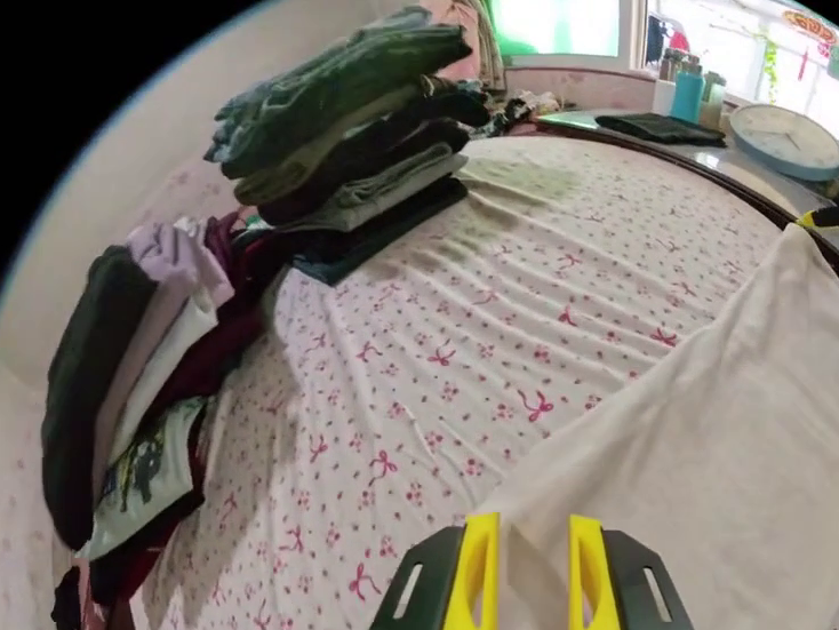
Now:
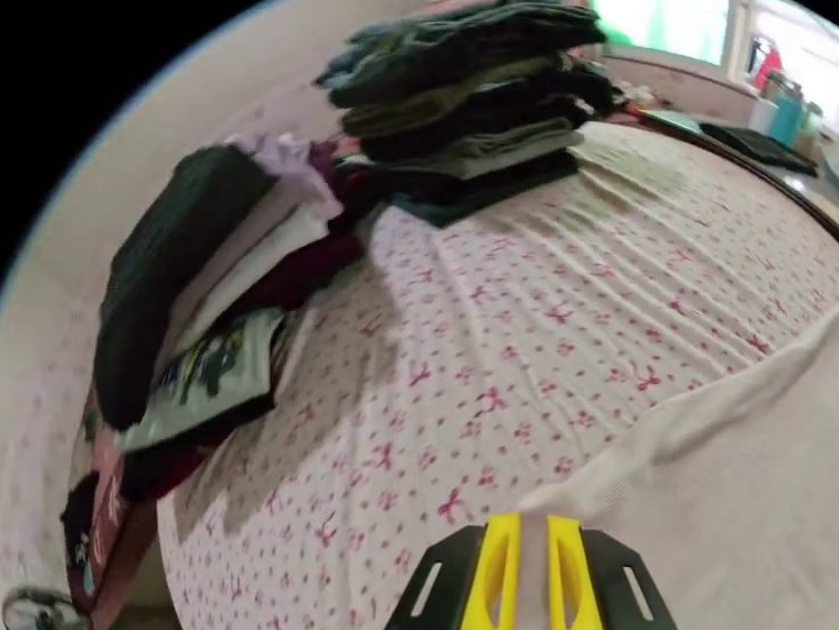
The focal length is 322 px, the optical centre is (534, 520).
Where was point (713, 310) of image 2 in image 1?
[609, 312]
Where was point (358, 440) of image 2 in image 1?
[273, 525]
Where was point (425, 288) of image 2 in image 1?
[319, 354]
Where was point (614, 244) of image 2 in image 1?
[499, 264]
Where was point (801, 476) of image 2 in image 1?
[733, 475]
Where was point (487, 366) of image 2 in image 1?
[376, 428]
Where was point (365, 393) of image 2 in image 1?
[274, 476]
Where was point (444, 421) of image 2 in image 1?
[342, 494]
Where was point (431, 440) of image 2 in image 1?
[334, 516]
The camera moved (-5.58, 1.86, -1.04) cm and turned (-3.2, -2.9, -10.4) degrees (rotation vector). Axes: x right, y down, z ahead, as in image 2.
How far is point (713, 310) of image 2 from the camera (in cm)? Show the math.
In image 1: (609, 312)
Lens distortion: too large to triangulate
Estimated depth ≈ 22.5 cm
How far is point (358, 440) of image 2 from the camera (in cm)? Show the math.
In image 1: (273, 525)
Lens distortion: too large to triangulate
Estimated depth ≈ 23.1 cm
